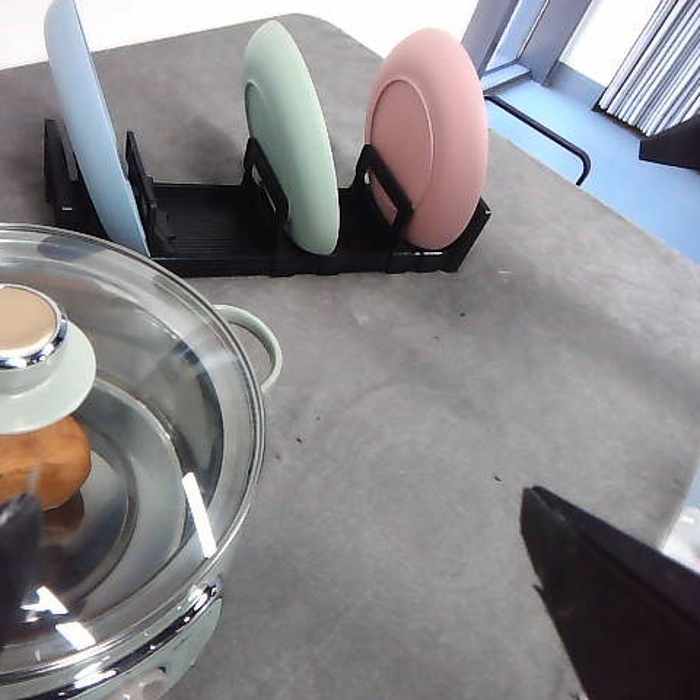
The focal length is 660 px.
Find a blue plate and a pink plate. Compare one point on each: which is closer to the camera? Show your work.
Blue plate: at (89, 124), depth ~ 42.9 cm
Pink plate: at (430, 139), depth ~ 57.4 cm
Compare the depths: 42.9 < 57.4
Closer: blue plate
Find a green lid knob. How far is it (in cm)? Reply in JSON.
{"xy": [6, 339], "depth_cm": 26.2}
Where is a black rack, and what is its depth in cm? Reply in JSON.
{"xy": [242, 241], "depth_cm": 63.8}
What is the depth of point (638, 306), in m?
0.753
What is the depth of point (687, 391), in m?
0.671
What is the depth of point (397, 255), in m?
0.661
